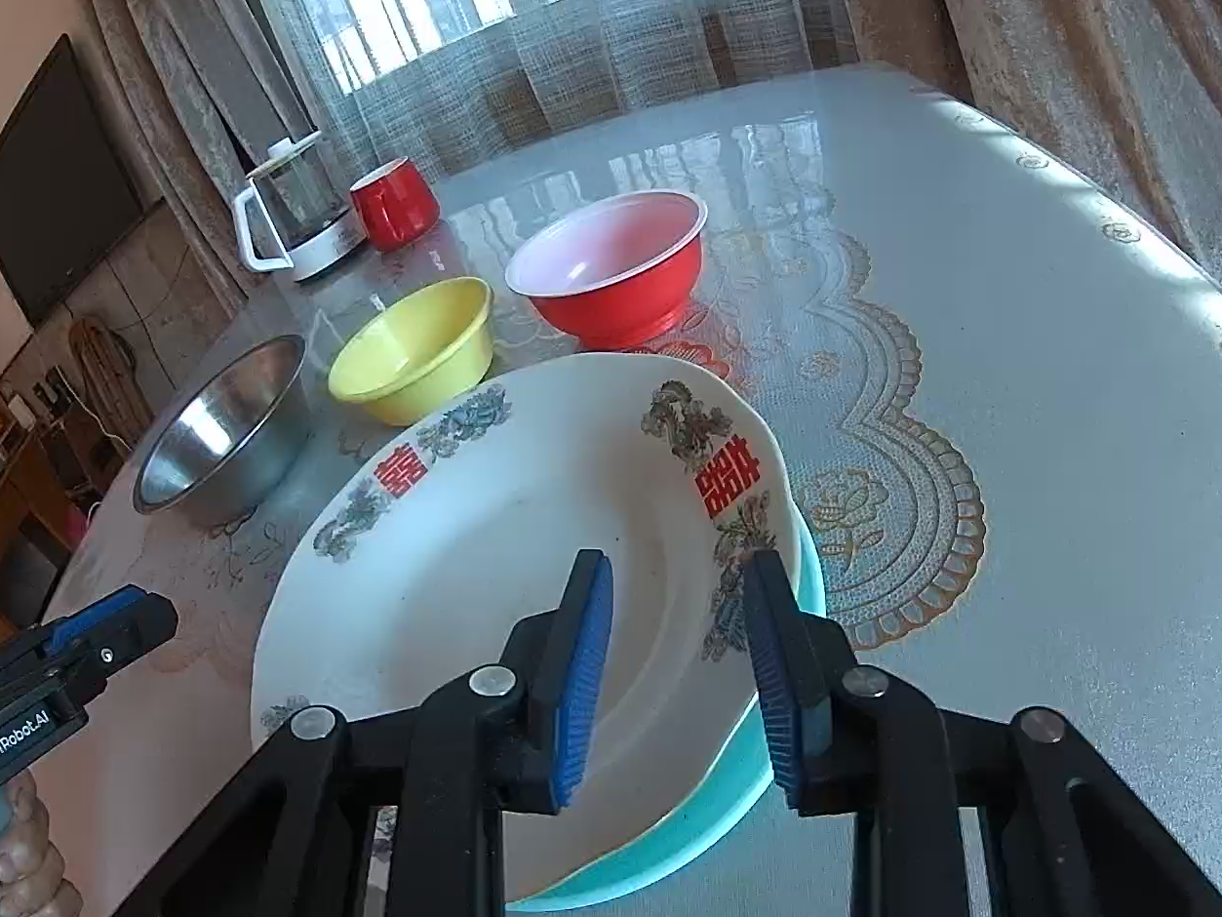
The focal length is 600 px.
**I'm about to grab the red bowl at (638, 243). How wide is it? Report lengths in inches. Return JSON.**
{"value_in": 3.6}

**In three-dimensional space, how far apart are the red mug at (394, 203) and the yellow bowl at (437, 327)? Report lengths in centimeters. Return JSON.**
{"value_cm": 29.3}

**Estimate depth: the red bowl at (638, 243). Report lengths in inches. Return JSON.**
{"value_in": 14.1}

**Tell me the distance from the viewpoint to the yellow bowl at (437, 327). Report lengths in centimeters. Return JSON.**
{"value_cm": 37.5}

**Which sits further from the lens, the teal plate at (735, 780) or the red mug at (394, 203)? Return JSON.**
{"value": "red mug"}

